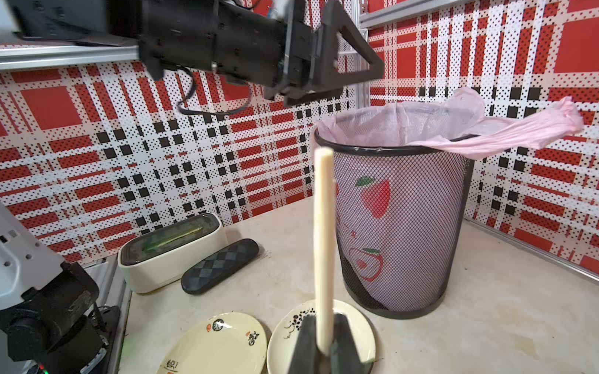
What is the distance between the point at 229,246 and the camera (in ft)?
1.882

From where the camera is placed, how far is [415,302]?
366 mm

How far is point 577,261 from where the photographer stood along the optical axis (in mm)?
433

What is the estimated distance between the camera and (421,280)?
13.72 inches

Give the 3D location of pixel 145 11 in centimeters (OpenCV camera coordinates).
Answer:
(-12.1, -13.0, 21.4)

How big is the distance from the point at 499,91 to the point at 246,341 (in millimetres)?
652

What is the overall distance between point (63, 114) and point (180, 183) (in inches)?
9.89

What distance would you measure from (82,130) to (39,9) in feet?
1.509

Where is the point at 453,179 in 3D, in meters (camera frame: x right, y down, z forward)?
(0.190, -0.009, 0.291)

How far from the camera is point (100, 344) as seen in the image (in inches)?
16.16

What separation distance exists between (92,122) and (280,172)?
1.494 feet

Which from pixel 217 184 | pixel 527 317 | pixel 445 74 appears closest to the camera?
pixel 527 317

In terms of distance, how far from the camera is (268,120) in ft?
2.443

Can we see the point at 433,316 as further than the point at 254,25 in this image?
Yes

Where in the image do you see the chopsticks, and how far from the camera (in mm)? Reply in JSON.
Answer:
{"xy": [324, 247], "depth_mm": 72}

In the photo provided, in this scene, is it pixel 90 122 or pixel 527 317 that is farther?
pixel 90 122

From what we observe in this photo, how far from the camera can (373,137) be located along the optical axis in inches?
18.11

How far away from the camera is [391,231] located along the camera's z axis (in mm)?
316
